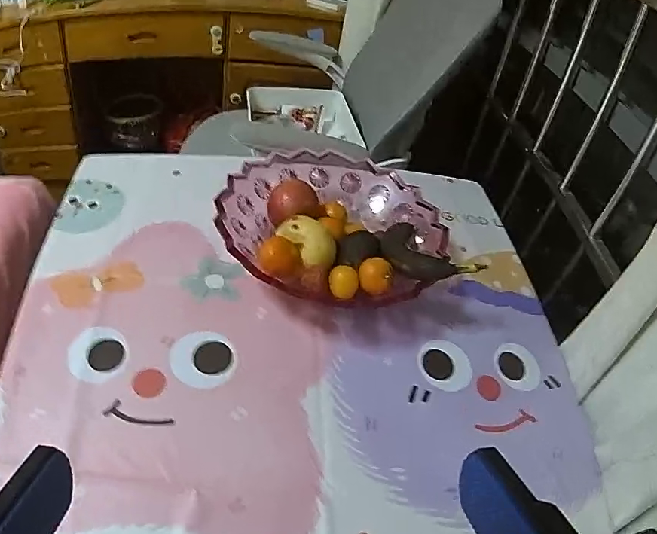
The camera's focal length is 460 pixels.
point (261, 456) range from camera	40 centimetres
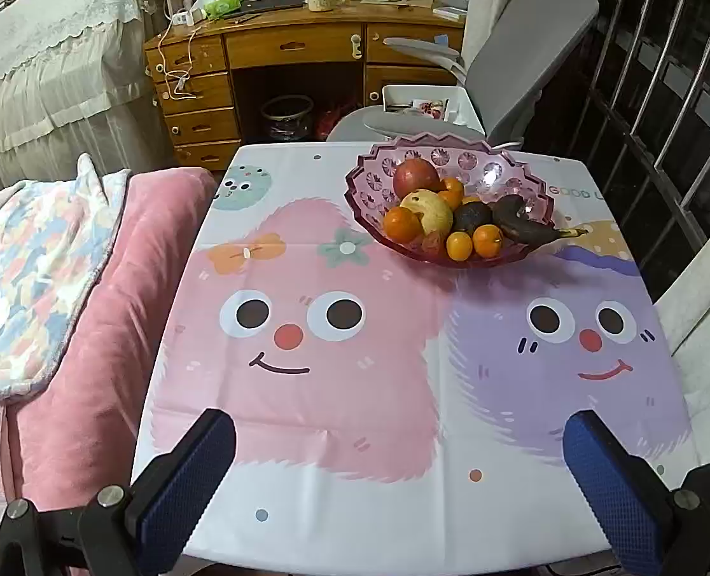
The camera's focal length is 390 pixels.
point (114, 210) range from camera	80 centimetres
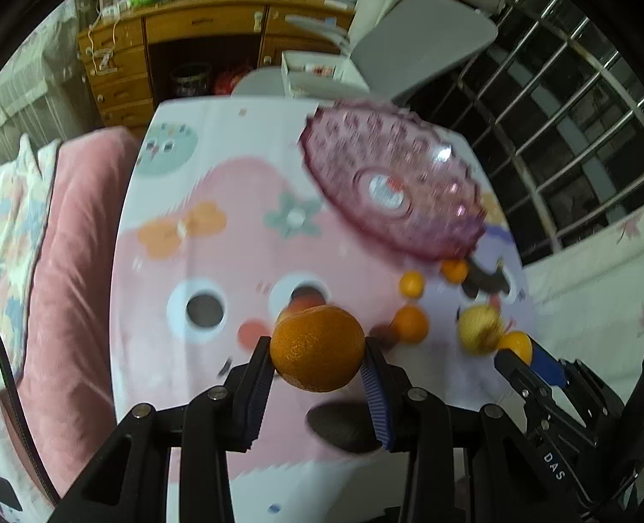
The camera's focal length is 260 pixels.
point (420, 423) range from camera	6 centimetres
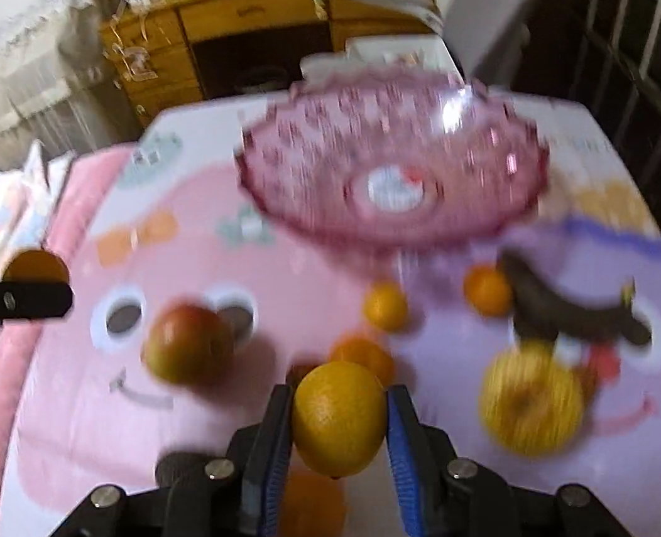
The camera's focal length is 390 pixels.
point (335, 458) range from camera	10 centimetres
